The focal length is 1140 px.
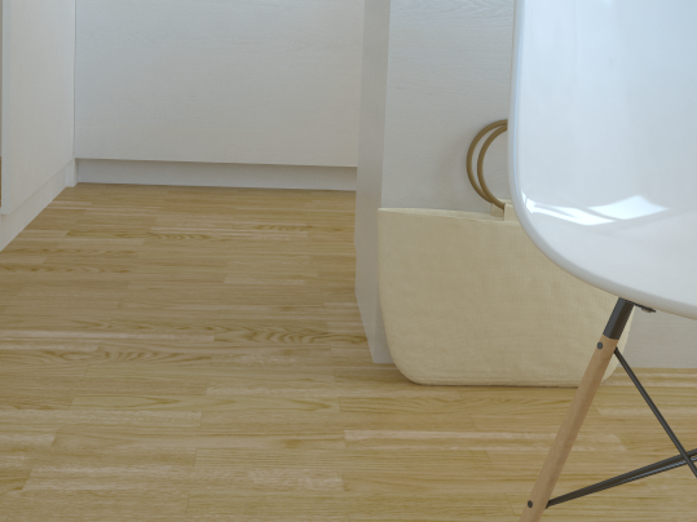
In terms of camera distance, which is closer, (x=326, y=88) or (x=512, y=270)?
(x=512, y=270)

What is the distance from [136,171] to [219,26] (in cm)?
60

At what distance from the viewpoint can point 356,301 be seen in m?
2.67

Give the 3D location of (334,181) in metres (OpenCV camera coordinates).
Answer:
(-0.05, -0.28, 4.08)

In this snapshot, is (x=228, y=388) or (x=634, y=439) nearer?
(x=634, y=439)

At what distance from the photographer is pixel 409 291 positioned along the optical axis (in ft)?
6.85

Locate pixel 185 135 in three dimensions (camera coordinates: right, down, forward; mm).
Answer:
(-559, -432, 3916)

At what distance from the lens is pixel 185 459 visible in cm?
178

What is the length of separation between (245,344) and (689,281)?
4.39 ft

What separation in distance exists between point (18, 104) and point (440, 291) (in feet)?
4.81

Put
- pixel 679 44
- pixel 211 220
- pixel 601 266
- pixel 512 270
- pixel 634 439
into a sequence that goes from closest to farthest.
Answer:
1. pixel 601 266
2. pixel 679 44
3. pixel 634 439
4. pixel 512 270
5. pixel 211 220

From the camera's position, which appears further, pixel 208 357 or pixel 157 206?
pixel 157 206

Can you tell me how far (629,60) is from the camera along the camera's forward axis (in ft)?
4.05

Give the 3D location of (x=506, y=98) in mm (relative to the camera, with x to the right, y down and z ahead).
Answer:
(299, -307, 2147)

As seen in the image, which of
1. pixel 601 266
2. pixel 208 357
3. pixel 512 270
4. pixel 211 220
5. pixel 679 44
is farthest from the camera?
pixel 211 220

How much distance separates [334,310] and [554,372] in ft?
2.04

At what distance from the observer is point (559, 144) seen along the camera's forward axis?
1146mm

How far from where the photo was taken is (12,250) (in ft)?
9.91

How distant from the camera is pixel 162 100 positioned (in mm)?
3881

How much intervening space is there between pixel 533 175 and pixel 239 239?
2.19 m

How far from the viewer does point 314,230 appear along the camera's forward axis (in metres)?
3.41

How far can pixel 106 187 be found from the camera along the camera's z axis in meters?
3.94

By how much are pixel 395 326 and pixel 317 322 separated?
0.42 m
